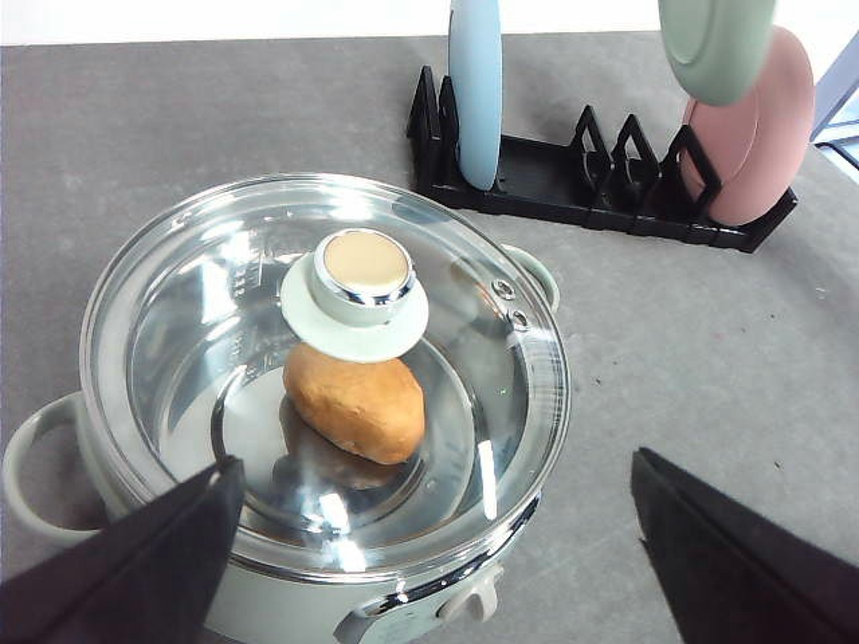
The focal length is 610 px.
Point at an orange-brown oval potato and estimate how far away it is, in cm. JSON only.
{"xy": [353, 403], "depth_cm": 33.8}
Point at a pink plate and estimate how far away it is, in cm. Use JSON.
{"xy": [754, 130], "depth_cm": 58.6}
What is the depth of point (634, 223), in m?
0.664
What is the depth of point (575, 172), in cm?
68.8
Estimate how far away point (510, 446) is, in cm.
33.7
